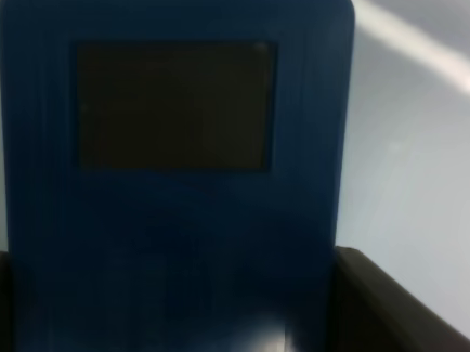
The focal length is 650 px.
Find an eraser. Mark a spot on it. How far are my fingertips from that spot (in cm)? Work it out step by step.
Where the fingertips would meet: at (169, 322), depth ≈ 12.0 cm
Eraser: at (172, 216), depth ≈ 10.5 cm
Forward = object depth - fingertip depth = 10.5 - 12.0 = -1.5 cm
Right of the fingertips ≈ 0.0 cm
Down from the fingertips ≈ -2.1 cm
Total distance = √(forward² + right² + down²) = √((-1.5)² + 0.0² + (-2.1)²) = 2.6 cm
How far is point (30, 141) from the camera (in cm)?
10.3
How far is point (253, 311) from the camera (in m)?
0.11
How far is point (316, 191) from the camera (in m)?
0.10
